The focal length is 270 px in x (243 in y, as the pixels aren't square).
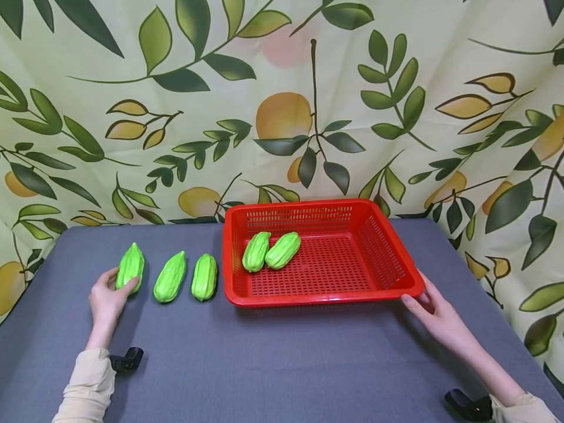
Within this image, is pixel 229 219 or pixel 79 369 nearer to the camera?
pixel 79 369

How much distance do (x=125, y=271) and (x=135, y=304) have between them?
0.085 meters

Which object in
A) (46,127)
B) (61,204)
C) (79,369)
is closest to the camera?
(79,369)

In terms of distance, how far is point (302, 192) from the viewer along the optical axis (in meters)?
0.677

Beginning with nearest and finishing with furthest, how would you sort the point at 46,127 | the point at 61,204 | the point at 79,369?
the point at 79,369 → the point at 46,127 → the point at 61,204

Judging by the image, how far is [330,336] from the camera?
52.9 centimetres

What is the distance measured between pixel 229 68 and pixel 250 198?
1.072 feet

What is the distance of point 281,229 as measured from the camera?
0.722 meters

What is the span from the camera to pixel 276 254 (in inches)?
23.79

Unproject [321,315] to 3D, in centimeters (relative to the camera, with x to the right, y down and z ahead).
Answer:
(7.7, 22.9, 55.6)

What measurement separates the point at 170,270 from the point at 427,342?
1.683ft

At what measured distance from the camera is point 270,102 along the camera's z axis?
1.524 feet

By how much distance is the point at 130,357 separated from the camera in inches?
16.73

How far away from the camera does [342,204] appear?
27.17 inches

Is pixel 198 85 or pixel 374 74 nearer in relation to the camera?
pixel 198 85

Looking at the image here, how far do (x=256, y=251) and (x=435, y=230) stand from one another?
455mm

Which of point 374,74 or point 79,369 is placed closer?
point 79,369

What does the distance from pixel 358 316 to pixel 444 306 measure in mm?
154

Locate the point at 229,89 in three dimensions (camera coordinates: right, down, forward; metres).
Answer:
(-0.086, -0.223, 0.443)

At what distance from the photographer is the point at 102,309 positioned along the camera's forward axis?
428 millimetres

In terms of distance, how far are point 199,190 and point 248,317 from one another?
0.335m

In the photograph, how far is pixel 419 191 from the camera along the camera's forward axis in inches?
26.68

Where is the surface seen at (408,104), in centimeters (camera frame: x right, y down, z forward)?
(22.7, -21.5, 53.2)
